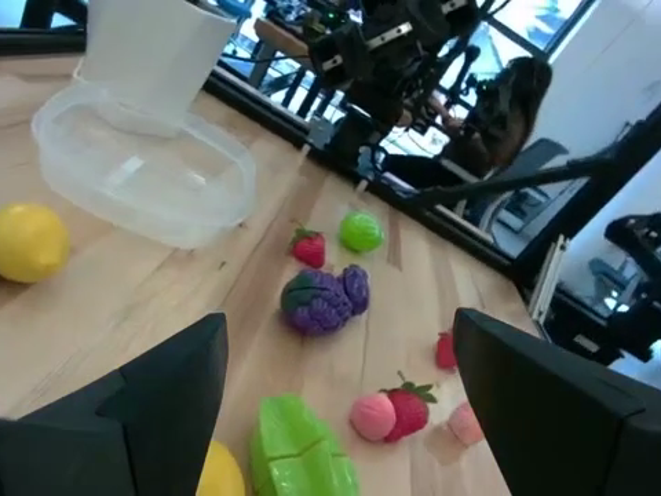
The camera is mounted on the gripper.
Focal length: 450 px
To place the yellow toy lemon seen at [22, 236] at the red strawberry seen at [307, 245], the robot would have to move it horizontally to the right in the image.
the depth move for the yellow toy lemon seen at [22, 236] to reach the red strawberry seen at [307, 245], relative to the camera, is farther
